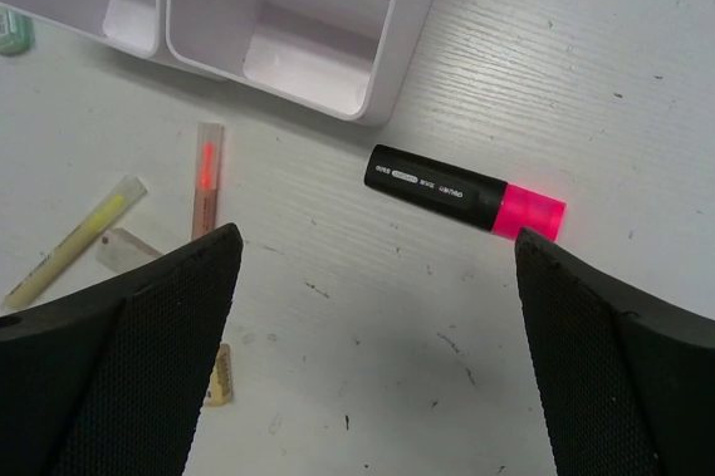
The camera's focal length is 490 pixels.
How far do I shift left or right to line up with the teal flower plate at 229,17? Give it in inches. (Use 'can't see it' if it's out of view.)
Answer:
can't see it
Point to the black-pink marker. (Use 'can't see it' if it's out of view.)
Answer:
461,194
